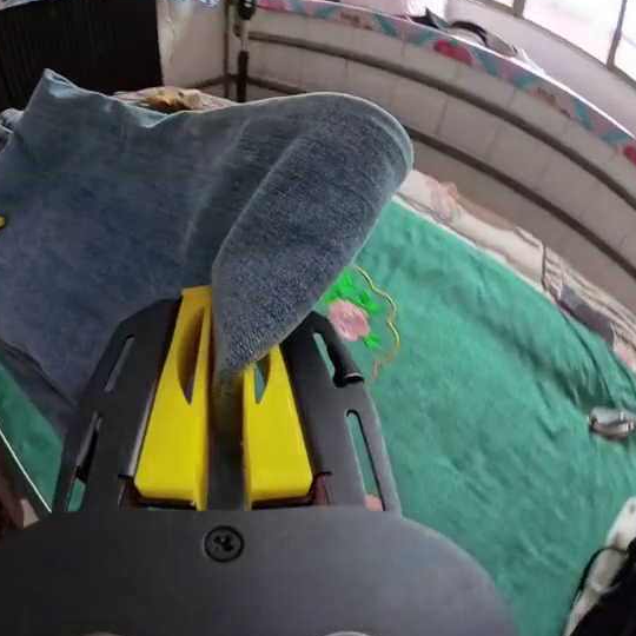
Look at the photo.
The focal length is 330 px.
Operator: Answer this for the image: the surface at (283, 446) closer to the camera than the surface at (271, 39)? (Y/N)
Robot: Y
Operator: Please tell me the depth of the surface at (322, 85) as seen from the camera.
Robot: 137 cm
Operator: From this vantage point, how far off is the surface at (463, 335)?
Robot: 55 cm
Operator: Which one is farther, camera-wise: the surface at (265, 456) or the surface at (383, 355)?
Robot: The surface at (383, 355)
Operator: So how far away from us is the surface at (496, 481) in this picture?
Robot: 41 cm
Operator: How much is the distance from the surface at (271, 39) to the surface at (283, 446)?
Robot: 186 cm
